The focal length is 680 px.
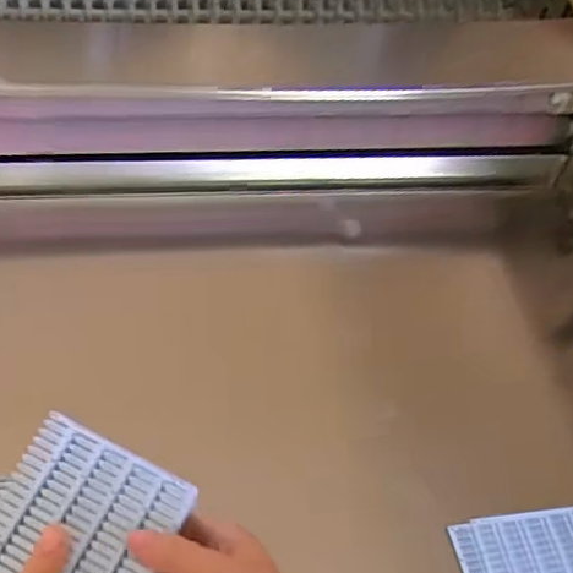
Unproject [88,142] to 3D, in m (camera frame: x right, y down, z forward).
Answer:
(-0.208, -0.148, 0.714)

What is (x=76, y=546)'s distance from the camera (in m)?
0.369

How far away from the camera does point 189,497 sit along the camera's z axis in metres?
0.397

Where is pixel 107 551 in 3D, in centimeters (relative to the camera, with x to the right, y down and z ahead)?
(-10.4, 15.4, 37.1)

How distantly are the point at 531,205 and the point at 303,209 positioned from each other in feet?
0.964

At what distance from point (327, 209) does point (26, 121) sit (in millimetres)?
326

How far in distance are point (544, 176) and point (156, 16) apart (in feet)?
1.555

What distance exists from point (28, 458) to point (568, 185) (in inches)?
25.90

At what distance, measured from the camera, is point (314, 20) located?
84.4 cm

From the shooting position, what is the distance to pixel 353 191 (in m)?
0.768

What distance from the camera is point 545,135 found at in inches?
31.24

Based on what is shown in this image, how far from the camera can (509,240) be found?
915 millimetres

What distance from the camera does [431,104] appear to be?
77.3 cm

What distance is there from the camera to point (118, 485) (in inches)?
15.42

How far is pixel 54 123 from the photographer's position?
691 millimetres

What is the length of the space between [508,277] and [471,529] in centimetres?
42.4

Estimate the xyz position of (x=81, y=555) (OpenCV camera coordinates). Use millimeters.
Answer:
(-119, 156, 368)
